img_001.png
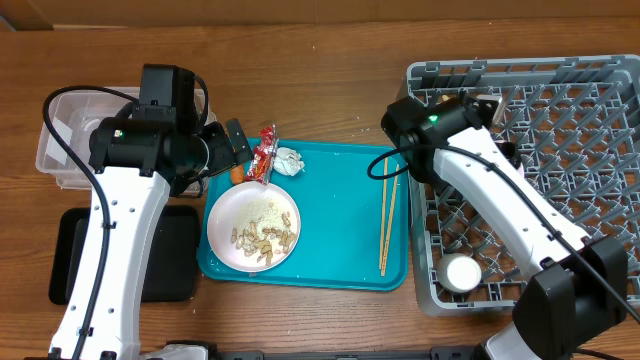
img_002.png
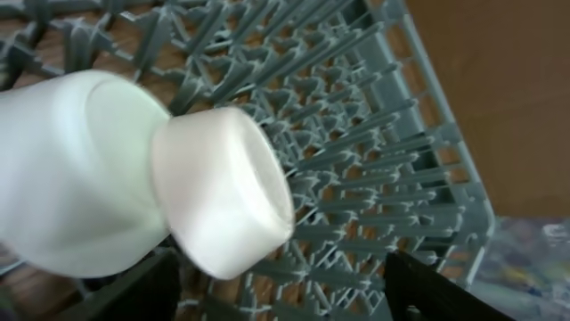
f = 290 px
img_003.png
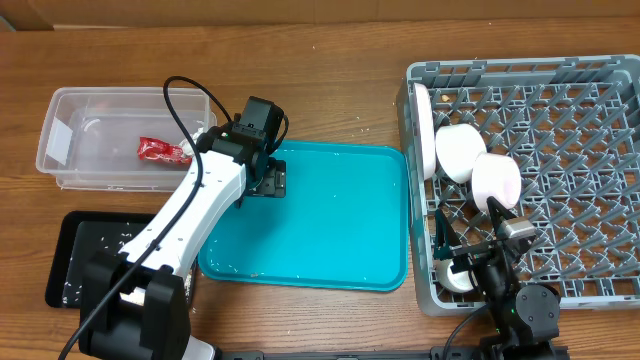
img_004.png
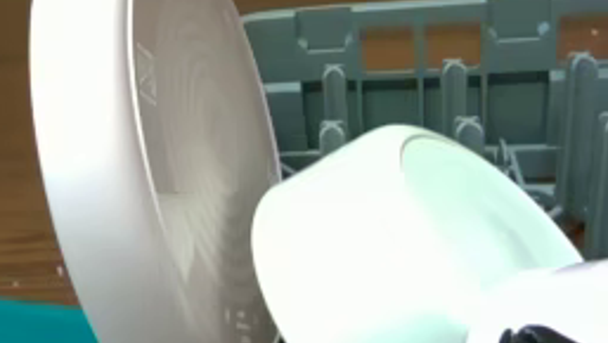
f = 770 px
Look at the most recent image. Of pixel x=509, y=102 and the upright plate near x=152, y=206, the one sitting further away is pixel x=509, y=102.
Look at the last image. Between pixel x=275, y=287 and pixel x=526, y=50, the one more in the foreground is pixel x=275, y=287.
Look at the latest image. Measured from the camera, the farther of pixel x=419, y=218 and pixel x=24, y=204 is pixel x=24, y=204.
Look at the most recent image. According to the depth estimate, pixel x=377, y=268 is 8.7 inches from the camera.
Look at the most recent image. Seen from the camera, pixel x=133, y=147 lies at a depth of 7.6 inches.
